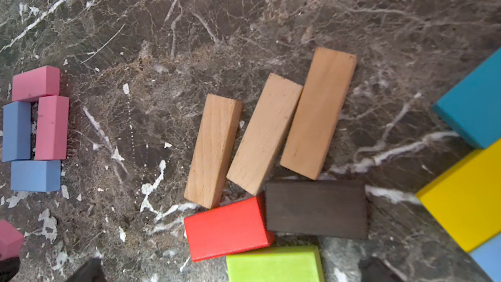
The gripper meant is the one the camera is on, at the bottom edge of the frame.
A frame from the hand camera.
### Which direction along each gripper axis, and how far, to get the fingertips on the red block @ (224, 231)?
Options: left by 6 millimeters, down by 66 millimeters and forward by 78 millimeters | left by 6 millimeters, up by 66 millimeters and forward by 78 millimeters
left by 6 millimeters, down by 66 millimeters and forward by 78 millimeters

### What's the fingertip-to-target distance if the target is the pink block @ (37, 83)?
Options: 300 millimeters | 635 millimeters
300 millimeters

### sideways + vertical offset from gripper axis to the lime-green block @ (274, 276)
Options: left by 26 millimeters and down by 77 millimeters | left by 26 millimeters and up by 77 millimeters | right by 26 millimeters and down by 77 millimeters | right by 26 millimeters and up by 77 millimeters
right by 26 millimeters and down by 77 millimeters

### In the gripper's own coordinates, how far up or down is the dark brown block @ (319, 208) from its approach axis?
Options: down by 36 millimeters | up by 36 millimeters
down by 36 millimeters

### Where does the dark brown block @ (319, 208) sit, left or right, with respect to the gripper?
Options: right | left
right

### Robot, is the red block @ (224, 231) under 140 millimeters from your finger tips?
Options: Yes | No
Yes

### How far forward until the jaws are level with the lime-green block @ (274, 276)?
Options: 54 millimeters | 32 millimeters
54 millimeters

